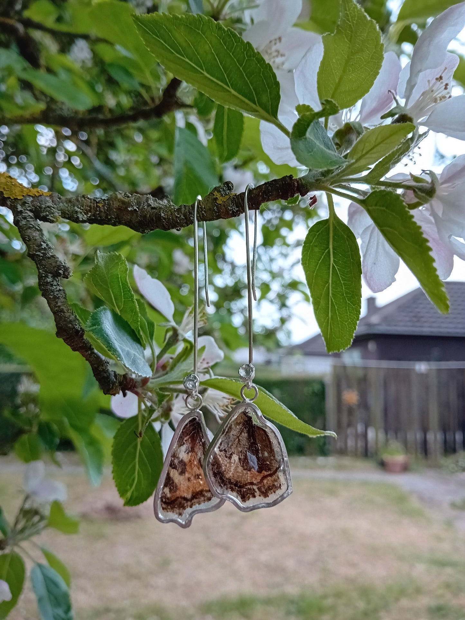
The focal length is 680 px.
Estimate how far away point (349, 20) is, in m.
0.127
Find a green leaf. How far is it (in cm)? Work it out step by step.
Pixel: (212, 61)
Opposite edges: (138, 15), (278, 105)
Size in the image = √((278 − 138)² + (105 − 15)²) = 166 px
Real size ≈ 3.3 cm
Depth = focal length × real size ÷ size in the image = 680 × 3.3 ÷ 166 = 13.5 cm
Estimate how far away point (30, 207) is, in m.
0.150
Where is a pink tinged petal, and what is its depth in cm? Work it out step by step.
Pixel: (381, 91)
Opposite edges: (367, 124), (396, 54)
Size in the image = √((396 − 367)² + (124 − 54)²) = 76 px
Real size ≈ 1.7 cm
Depth = focal length × real size ÷ size in the image = 680 × 1.7 ÷ 76 = 15.2 cm
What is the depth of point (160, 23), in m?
0.131
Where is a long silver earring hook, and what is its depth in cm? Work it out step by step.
Pixel: (248, 276)
Opposite edges: (247, 185), (251, 364)
Size in the image = √((251 − 247)² + (364 − 185)²) = 179 px
Real size ≈ 4.1 cm
Depth = focal length × real size ÷ size in the image = 680 × 4.1 ÷ 179 = 15.6 cm
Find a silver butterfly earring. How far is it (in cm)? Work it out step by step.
Pixel: (188, 441)
Opposite edges: (181, 526), (198, 196)
Size in the image = √((198 − 181)² + (526 − 196)²) = 330 px
Real size ≈ 7.3 cm
Depth = focal length × real size ÷ size in the image = 680 × 7.3 ÷ 330 = 15.0 cm
